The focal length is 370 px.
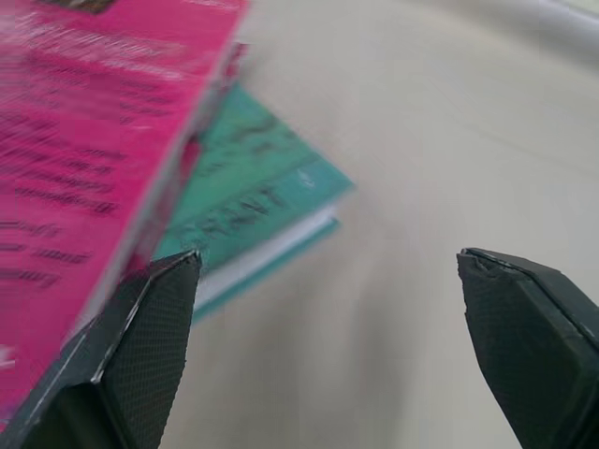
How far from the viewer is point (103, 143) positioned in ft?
0.437

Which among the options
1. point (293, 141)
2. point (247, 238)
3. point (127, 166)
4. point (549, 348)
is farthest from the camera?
point (293, 141)

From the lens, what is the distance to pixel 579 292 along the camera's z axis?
0.068 meters

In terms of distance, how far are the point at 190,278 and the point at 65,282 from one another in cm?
3.8

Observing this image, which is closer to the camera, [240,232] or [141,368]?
[141,368]

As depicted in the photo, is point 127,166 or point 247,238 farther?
point 247,238

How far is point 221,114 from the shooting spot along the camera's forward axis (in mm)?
209

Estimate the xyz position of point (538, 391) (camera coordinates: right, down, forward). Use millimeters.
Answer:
(44, 30, 66)

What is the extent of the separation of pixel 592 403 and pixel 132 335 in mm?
74

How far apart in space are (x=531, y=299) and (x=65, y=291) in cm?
11.1

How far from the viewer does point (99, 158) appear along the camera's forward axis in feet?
0.421

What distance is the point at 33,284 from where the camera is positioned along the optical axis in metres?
0.099

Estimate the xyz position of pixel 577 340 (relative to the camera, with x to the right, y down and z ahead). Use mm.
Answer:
(46, 19, 59)

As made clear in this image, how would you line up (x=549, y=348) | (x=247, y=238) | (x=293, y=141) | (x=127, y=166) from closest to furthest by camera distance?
(x=549, y=348) < (x=127, y=166) < (x=247, y=238) < (x=293, y=141)

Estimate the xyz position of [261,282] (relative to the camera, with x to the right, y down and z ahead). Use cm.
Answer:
(-1.5, 2.7, 17.1)

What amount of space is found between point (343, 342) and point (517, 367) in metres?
0.087

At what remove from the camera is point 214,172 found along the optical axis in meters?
0.184

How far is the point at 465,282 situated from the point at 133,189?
10.6 cm

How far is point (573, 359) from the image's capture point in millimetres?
58

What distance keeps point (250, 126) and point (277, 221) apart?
0.217 ft

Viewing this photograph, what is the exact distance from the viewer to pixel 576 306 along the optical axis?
6.4 centimetres

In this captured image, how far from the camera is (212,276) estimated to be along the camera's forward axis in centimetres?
15.1

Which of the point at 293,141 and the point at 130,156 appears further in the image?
the point at 293,141
